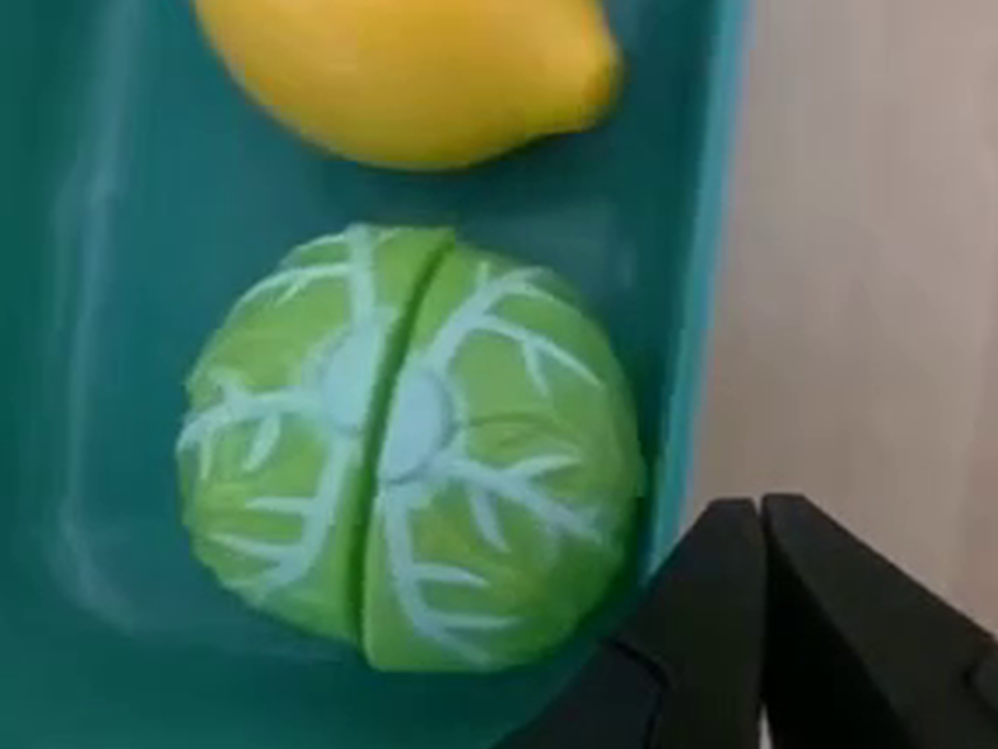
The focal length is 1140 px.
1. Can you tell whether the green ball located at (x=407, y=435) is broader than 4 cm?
Yes
